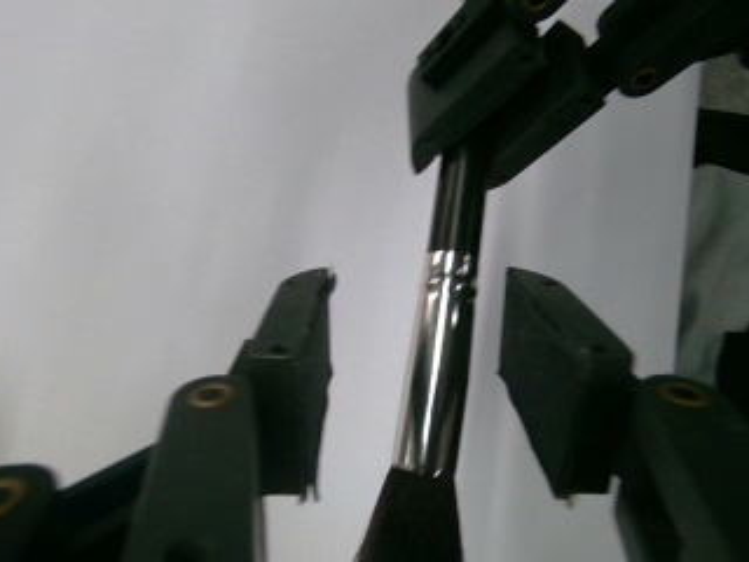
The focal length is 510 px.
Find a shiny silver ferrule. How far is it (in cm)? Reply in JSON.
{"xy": [424, 455], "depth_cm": 10.0}
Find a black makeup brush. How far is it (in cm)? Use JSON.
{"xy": [415, 535], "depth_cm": 9.4}
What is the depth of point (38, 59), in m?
0.27
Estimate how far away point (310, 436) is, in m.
0.08
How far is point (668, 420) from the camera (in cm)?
6.3
